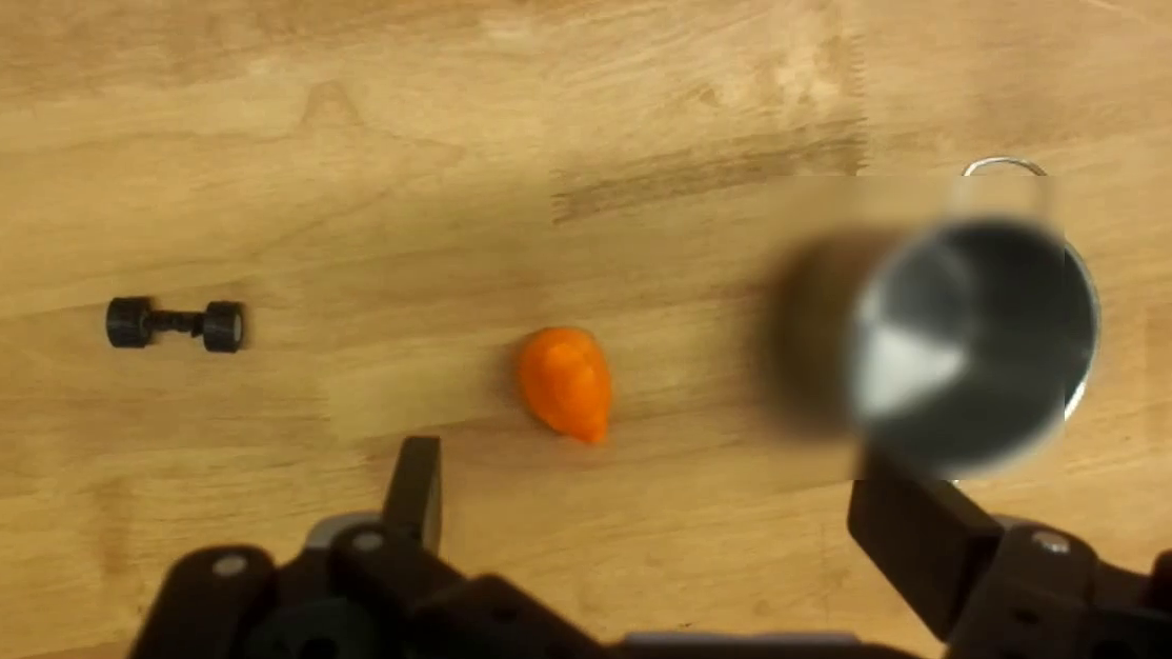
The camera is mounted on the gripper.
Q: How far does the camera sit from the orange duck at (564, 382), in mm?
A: 302 millimeters
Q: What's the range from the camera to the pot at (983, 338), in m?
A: 0.333 meters
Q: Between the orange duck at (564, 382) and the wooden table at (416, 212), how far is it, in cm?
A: 9.6 centimeters
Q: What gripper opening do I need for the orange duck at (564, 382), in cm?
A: 3.9 centimeters
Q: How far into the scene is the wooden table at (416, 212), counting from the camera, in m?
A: 0.322 meters
